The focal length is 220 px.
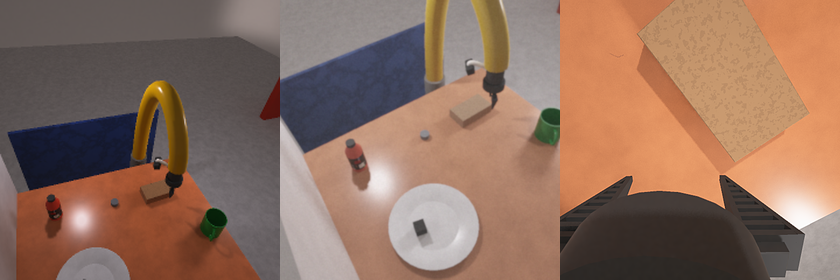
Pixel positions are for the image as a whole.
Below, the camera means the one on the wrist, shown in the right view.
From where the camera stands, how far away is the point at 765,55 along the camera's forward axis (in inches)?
7.11

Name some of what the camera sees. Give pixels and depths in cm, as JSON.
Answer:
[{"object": "box", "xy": [725, 71], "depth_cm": 18.3}]

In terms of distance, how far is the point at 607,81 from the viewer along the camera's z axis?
0.219m

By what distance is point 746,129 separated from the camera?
201 millimetres

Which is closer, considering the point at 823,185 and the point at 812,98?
the point at 812,98

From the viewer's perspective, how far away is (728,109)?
0.637 ft

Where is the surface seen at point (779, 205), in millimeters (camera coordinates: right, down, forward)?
(98, 80, 279)

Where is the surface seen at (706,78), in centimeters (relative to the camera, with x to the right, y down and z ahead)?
(0.5, -5.1, 18.4)

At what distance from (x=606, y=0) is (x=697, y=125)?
0.474 ft

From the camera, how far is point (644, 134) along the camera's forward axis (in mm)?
240

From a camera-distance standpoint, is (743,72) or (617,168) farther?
(617,168)

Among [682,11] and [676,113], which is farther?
[676,113]

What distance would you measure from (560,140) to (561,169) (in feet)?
0.118

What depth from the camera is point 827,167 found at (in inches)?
10.38

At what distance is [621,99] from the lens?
226 millimetres

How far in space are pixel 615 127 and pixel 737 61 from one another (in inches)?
5.63

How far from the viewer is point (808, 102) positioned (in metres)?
0.236

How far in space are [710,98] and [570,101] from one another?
14.7cm
